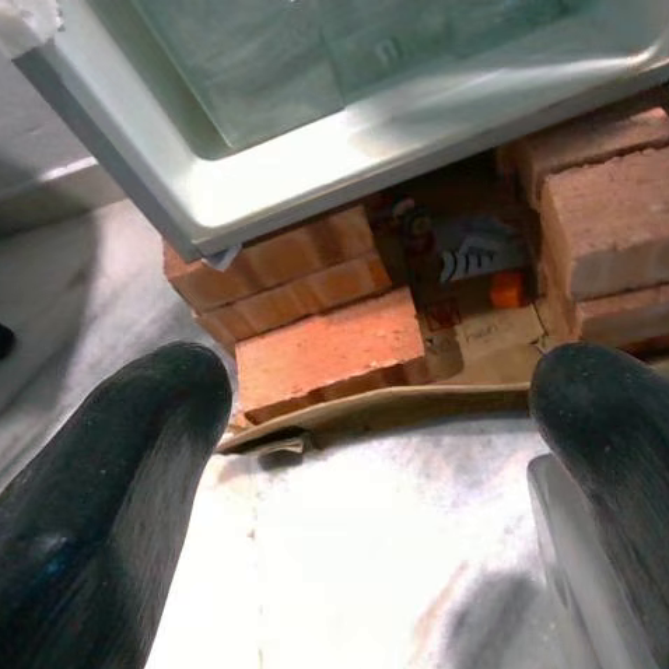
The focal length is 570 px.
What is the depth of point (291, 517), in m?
0.592
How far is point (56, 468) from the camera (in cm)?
6.2
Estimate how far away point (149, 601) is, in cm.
7.0
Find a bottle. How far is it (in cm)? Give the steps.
Pixel: (252, 56)
Edges: (182, 76), (321, 38)
Span in the image = sqrt((321 - 182)**2 + (76 - 38)**2) = 144 px
Real span ~ 11.8 cm
Depth = focal length * real span / span in the image = 570 * 11.8 / 144 = 46.7 cm
